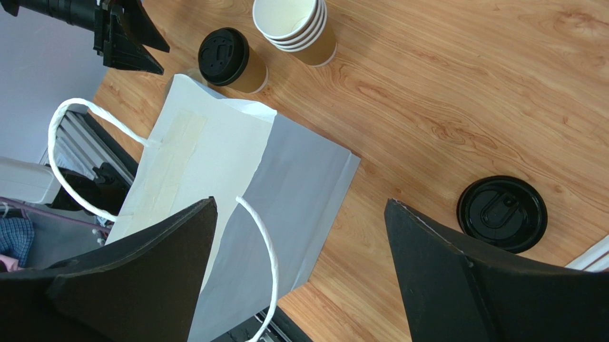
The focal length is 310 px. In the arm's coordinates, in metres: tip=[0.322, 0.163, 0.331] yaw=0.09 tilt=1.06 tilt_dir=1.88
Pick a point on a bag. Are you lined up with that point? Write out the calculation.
Bag: at (260, 152)
Going straight down, the gripper lands at: (382, 209)
Offset right in the image: about -0.052 m
Offset up in the image: about 0.040 m
Image right, in the arm's axes = (cos(yaw), sin(yaw)) = (cos(0.09), sin(0.09)) = (0.996, 0.090)
Image up, in the arm's axes = (-sin(yaw), cos(yaw)) = (-0.090, 0.996)
Move = offset right * image right + offset up * image up = -0.052 * (0.996, 0.090) + 0.040 * (-0.090, 0.996) = (-0.055, 0.035) m
Goal = tip + move = (0.322, 0.163) + (-0.055, 0.035) = (0.267, 0.198) m
Distance to move = sqrt((-0.055)^2 + 0.035^2) = 0.065 m
Lined up (within 0.02 m)? 0.065 >= 0.02, so no
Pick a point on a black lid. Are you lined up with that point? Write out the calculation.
Black lid: at (502, 213)
Going straight down, the gripper lands at: (382, 209)
Offset right in the image: about 0.143 m
Offset up in the image: about -0.006 m
Image right, in the arm's axes = (cos(yaw), sin(yaw)) = (cos(0.09), sin(0.09)) = (0.996, 0.090)
Image up, in the arm's axes = (-sin(yaw), cos(yaw)) = (-0.090, 0.996)
Move = offset right * image right + offset up * image up = 0.143 * (0.996, 0.090) + (-0.006) * (-0.090, 0.996) = (0.143, 0.007) m
Goal = tip + move = (0.322, 0.163) + (0.143, 0.007) = (0.465, 0.170) m
Distance to move = sqrt(0.143^2 + 0.007^2) = 0.143 m
Lined up (within 0.02 m)? 0.143 >= 0.02, so no
